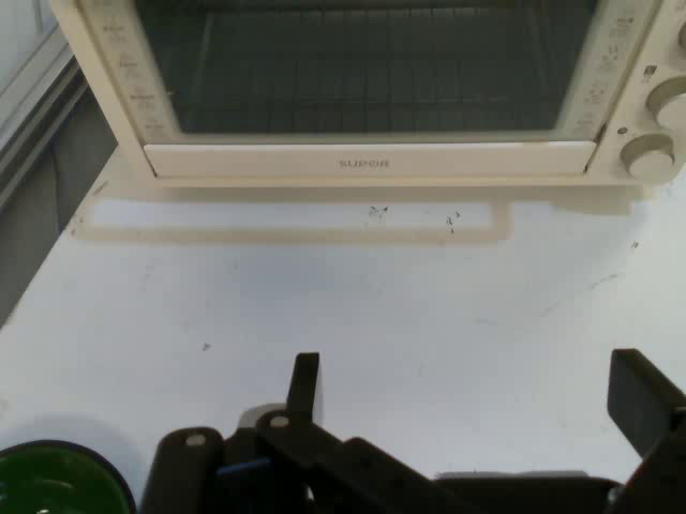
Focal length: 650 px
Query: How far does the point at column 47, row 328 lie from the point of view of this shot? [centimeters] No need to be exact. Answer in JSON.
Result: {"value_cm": 58}
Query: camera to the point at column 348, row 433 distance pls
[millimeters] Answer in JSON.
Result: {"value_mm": 515}
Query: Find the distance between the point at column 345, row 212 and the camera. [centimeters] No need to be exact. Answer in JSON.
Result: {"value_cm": 63}
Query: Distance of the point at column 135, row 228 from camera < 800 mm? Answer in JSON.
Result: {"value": true}
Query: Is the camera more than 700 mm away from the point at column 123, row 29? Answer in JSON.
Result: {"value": false}
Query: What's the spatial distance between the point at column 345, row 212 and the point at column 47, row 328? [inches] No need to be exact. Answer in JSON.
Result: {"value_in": 11}
